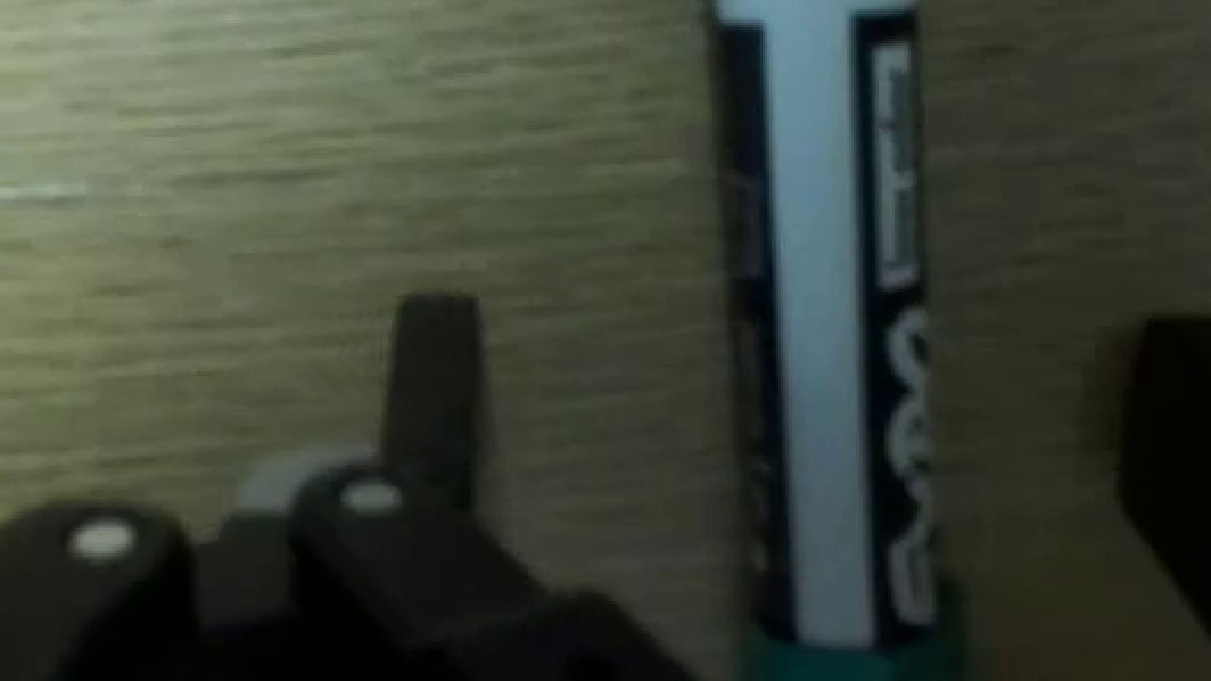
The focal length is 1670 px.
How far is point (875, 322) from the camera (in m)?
0.165
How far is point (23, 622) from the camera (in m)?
0.106
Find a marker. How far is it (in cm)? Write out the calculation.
Pixel: (825, 260)
Endpoints: (734, 291), (928, 280)
Span in the image = √((928 − 734)² + (291 − 280)²) = 194 px
Actual span ≈ 1.9 cm
Distance from the camera = focal length × actual span / span in the image = 1670 × 1.9 / 194 = 16.4 cm
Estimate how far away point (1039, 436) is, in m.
0.183
